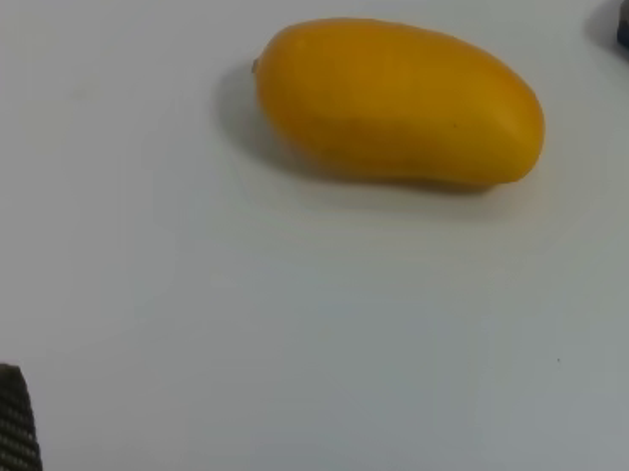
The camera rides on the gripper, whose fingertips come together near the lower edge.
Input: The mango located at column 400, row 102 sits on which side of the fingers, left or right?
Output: Left.
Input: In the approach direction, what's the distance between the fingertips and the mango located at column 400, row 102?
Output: 219 mm.
